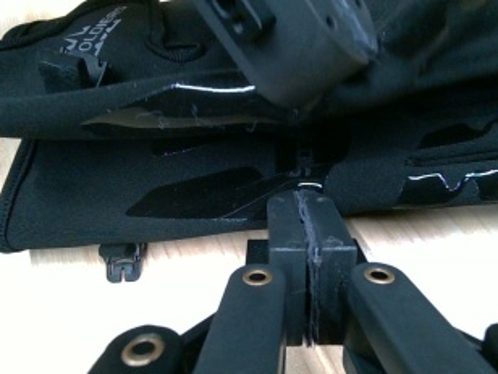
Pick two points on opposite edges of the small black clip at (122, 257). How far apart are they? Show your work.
Actual span: about 1.3 cm
Edge pixels: (122, 243), (122, 280)
Apparent span = 280 - 243 = 37 px
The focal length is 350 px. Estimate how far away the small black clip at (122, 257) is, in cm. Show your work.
Distance = focal length * actual span / apparent span = 350 * 1.3 / 37 = 12.3 cm
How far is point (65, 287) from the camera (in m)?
0.128
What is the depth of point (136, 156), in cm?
12.7
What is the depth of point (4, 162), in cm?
15.7
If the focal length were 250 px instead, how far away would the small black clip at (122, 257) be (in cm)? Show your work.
Distance = focal length * actual span / apparent span = 250 * 1.3 / 37 = 8.8 cm
